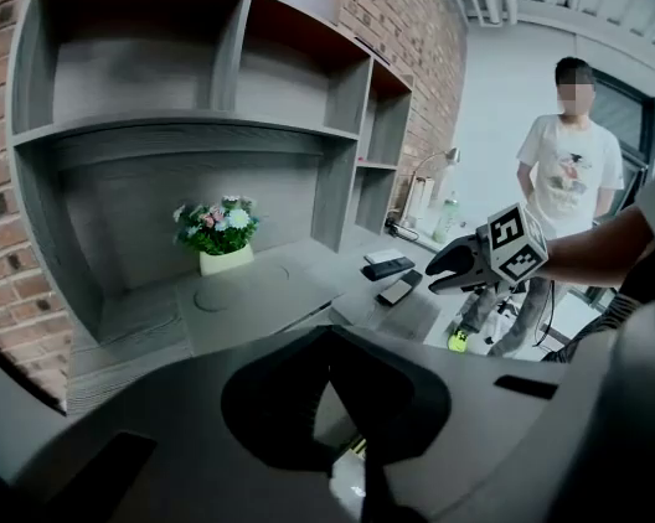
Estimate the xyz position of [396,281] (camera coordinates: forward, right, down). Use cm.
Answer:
(48.0, 18.1, 5.6)

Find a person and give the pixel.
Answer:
[571, 170]

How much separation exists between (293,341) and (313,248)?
510mm

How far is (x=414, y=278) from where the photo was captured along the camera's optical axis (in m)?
0.49

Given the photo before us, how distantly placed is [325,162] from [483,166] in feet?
5.90

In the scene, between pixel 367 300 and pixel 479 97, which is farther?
pixel 479 97

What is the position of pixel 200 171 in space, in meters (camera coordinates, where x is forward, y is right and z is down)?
(0.310, -0.261, -0.177)

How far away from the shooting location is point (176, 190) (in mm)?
296

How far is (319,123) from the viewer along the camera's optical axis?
43.5 cm

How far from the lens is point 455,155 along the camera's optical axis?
602 millimetres

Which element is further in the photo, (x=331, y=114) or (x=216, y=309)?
(x=331, y=114)

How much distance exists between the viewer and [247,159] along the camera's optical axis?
1.194 feet

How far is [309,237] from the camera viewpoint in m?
0.65

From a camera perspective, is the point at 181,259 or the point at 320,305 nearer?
the point at 320,305

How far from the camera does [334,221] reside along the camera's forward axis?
54.3 centimetres

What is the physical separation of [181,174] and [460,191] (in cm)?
212.1

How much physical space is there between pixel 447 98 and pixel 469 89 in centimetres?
61.8

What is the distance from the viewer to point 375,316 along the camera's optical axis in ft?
1.29
